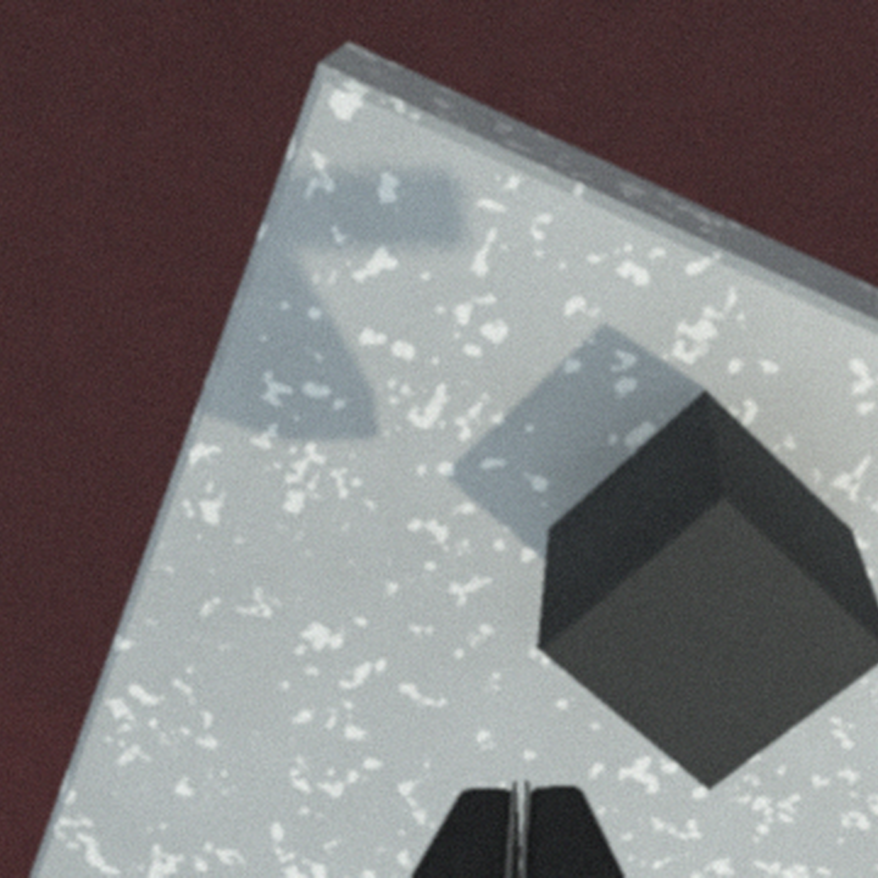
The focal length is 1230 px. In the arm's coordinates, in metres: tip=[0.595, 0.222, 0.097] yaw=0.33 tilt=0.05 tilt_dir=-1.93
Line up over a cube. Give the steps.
Cube: pixel (708, 596)
Spot straight below the gripper: (549, 524)
Error right in the picture ≈ 0.028 m
Error up in the picture ≈ 0.011 m (as if seen from straight overhead; perspective puts the point's pixel below the landing spot)
Picture right, in the arm's axes = (cos(yaw), sin(yaw)) = (cos(0.33), sin(0.33)) = (0.946, 0.324)
Picture up, in the arm's axes = (-sin(yaw), cos(yaw)) = (-0.324, 0.946)
Move = error right × picture right + error up × picture up = 0.028 × (0.946, 0.324) + 0.011 × (-0.324, 0.946) = (0.023, 0.019) m
Goal = tip + move = (0.595, 0.222) + (0.023, 0.019) = (0.618, 0.241) m
Distance to move = √(0.023² + 0.019²) = 0.030 m
Lined up before moving (within 0.02 m)? 0.030 ≥ 0.02, so no
